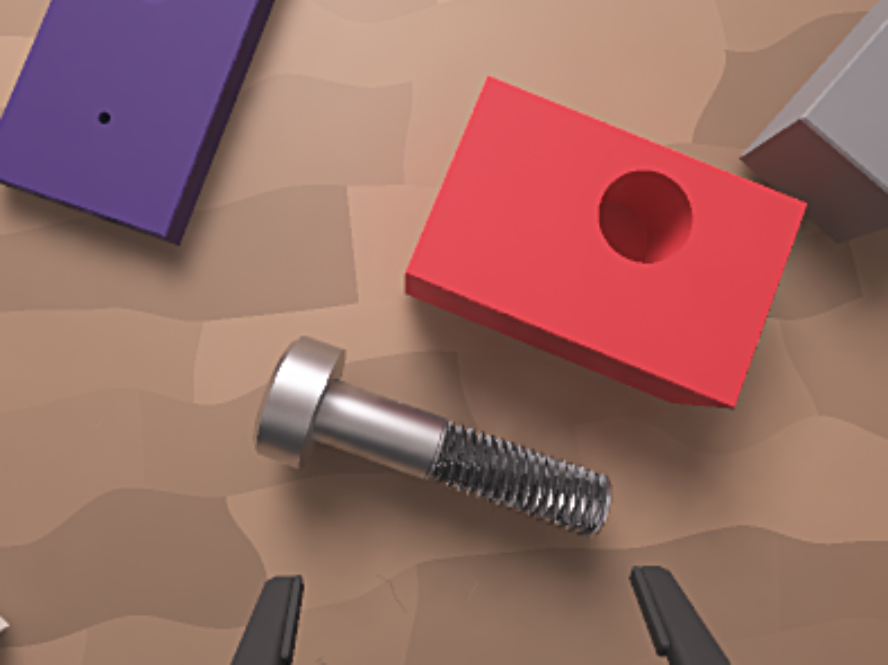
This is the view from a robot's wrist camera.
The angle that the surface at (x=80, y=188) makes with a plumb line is 90 deg.
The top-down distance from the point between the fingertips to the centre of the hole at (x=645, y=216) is 10.4 centimetres.
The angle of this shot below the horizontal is 84 deg.
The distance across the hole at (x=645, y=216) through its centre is 2.7 centimetres.
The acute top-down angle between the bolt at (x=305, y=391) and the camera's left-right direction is 19 deg.
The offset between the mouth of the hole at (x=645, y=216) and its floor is 2.8 centimetres.
